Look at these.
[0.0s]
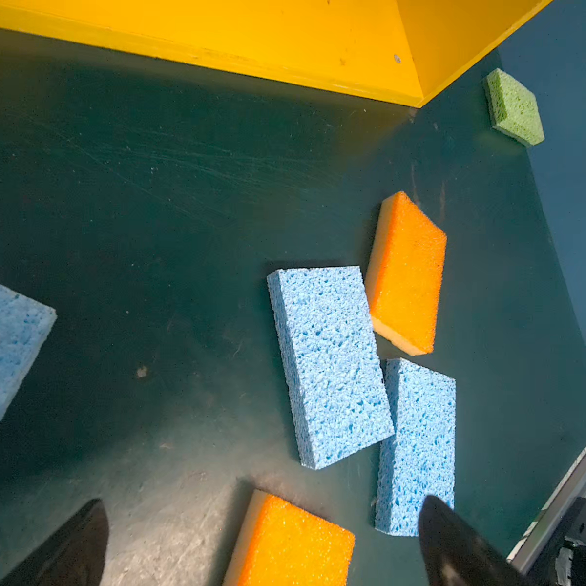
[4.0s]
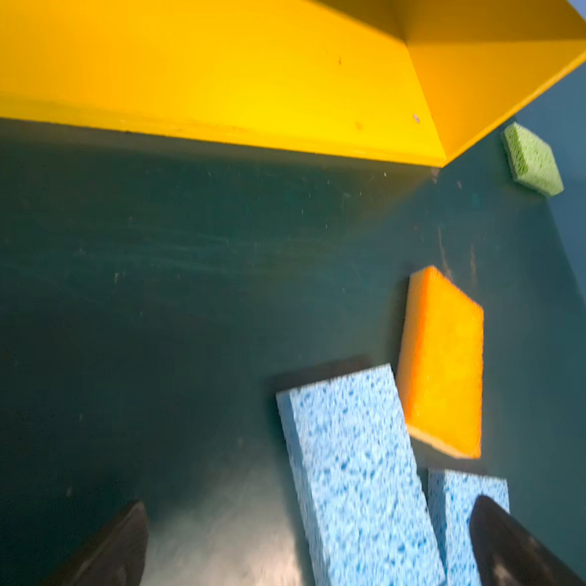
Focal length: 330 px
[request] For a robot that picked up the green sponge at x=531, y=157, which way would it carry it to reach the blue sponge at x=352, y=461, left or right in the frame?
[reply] Left
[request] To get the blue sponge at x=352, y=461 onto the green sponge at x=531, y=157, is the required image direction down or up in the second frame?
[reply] Up
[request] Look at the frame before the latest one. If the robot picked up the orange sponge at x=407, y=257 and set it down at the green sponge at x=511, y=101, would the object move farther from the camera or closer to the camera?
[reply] Farther
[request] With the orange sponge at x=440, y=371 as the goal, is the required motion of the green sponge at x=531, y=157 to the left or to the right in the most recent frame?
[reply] Left
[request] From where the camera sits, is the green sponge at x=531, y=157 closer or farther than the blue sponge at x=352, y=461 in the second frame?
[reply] Farther
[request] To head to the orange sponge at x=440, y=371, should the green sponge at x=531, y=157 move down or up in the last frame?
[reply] Down
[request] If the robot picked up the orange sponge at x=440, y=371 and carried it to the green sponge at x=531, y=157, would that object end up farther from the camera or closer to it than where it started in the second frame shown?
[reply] Farther
